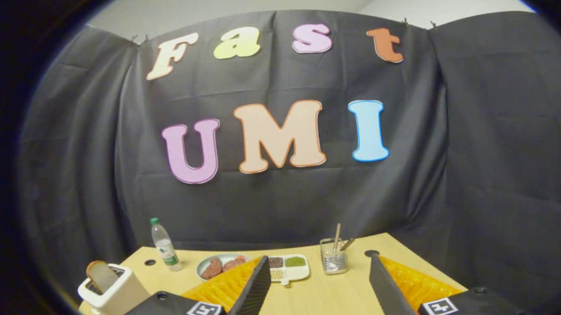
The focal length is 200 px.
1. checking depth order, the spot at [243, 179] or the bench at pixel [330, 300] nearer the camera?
the bench at pixel [330, 300]
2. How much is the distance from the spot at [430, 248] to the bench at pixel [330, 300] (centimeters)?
75.8 cm
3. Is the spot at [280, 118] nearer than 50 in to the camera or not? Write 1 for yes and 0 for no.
1
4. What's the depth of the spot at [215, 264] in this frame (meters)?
0.611 m
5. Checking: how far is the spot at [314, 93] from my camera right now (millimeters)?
921 mm
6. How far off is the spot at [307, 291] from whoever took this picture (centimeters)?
45.6 cm
